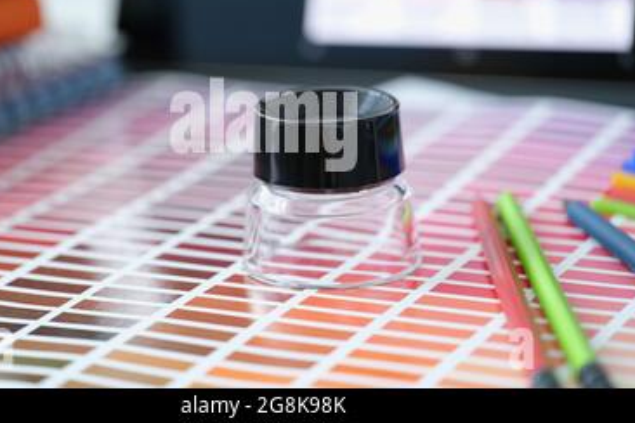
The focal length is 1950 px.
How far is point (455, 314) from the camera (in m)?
0.529
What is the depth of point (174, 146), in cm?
67.5
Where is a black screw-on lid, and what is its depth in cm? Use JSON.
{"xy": [328, 139], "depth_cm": 54.0}
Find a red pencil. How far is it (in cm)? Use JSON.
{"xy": [512, 293], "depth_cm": 52.8}
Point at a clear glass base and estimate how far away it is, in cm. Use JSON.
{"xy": [330, 236], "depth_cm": 59.0}
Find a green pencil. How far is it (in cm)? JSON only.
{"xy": [550, 295], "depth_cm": 52.3}
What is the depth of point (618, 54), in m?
0.711
